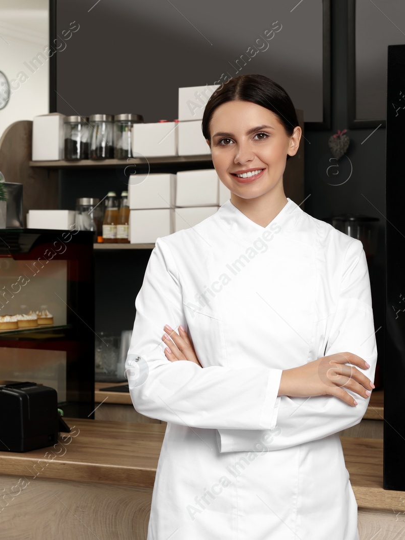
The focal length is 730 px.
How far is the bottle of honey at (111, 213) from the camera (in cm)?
331.2
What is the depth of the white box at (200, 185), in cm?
307.6
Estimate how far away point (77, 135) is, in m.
3.40
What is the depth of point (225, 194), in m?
3.05
